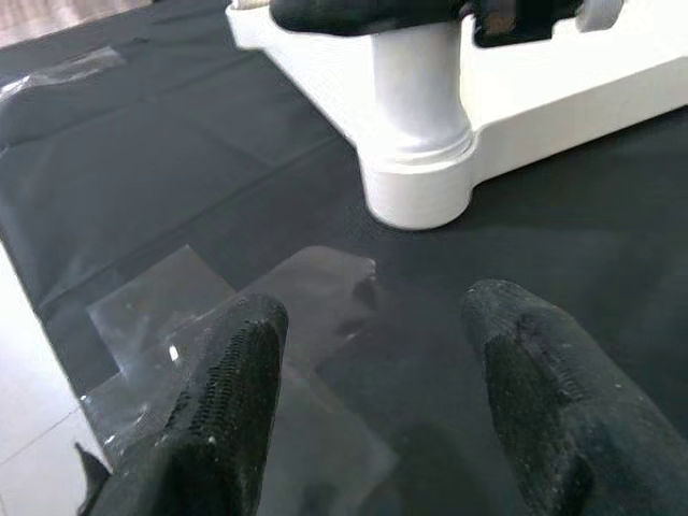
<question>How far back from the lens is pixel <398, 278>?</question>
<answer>From the viewpoint of this photo, pixel <398, 278> is 210 millimeters away.</answer>
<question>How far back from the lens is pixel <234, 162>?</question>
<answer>From the viewpoint of this photo, pixel <234, 162> is 302 millimeters away.</answer>
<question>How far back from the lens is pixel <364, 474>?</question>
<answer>From the viewpoint of this photo, pixel <364, 474> is 148 millimeters away.</answer>
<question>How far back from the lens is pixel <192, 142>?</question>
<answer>From the viewpoint of this photo, pixel <192, 142> is 330 millimeters away.</answer>
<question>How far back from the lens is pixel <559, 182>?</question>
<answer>From the viewpoint of this photo, pixel <559, 182> is 246 millimeters away.</answer>
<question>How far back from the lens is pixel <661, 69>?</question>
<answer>From the viewpoint of this photo, pixel <661, 69> is 241 millimeters away.</answer>
